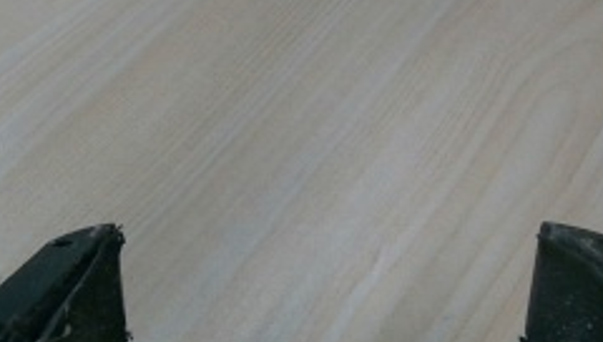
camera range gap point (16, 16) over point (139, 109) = 1.3 inches
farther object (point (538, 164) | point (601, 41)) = point (601, 41)
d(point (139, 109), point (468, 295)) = 4.5 inches
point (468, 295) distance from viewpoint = 5.3 inches
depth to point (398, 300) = 5.3 inches
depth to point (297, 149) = 6.4 inches
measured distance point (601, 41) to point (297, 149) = 4.1 inches
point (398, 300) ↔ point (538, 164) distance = 2.3 inches
